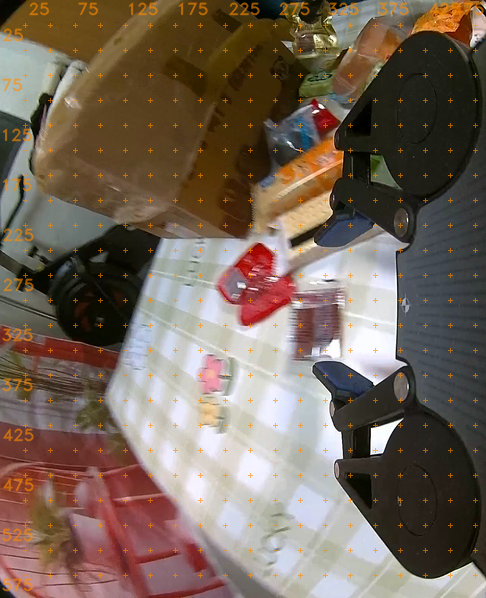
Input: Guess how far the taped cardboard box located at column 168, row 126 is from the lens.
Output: 20.4 centimetres
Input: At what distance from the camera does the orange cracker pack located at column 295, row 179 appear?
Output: 23.8 centimetres
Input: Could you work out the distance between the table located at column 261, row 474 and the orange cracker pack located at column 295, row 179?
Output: 27.2 centimetres
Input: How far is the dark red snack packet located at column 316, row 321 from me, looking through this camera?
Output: 23.0 centimetres
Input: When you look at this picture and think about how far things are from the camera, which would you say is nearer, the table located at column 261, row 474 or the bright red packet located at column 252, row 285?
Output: The table
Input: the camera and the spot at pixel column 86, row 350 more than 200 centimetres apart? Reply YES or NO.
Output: NO
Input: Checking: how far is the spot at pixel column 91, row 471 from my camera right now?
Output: 59.7 centimetres
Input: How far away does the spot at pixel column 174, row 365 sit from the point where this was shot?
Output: 34.7 centimetres
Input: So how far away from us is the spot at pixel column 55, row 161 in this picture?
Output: 17.1 centimetres
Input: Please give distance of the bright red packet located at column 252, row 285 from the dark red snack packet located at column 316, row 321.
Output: 7.7 centimetres
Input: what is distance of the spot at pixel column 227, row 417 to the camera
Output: 26.5 centimetres
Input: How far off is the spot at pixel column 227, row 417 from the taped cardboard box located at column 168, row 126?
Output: 28.1 centimetres
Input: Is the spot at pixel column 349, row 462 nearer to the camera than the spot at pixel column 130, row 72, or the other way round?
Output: The spot at pixel column 349, row 462
